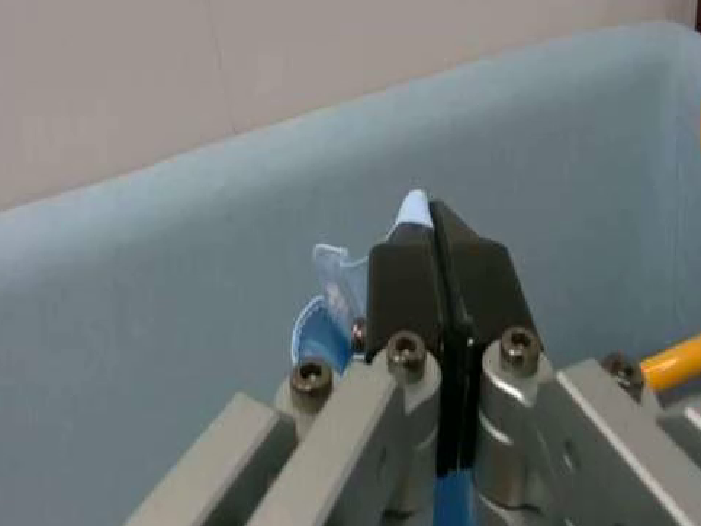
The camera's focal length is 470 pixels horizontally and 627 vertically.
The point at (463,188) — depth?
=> 0.565 metres
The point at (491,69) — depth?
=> 0.583 metres
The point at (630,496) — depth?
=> 0.064 metres
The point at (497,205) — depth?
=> 0.580 metres
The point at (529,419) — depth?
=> 0.087 metres
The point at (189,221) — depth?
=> 0.505 metres
